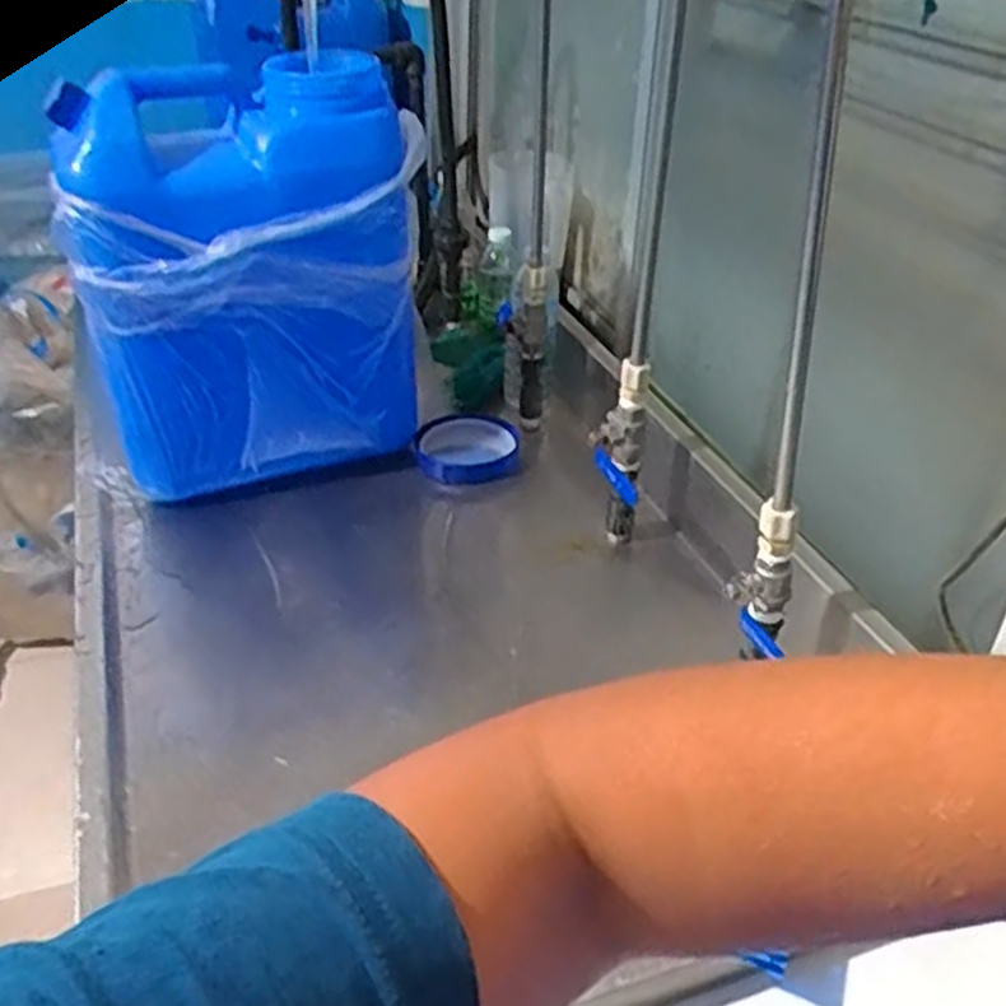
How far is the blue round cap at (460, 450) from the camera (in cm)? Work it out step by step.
Endpoints: (413, 451), (520, 447)
Real size ≈ 12.9 cm
Size in pixels = √((520 - 413)² + (451 - 447)²) = 107 px
Focal length ≈ 970 px
Distance = focal length × real size / size in pixels = 970 × 12.9 / 107 = 116.9 cm
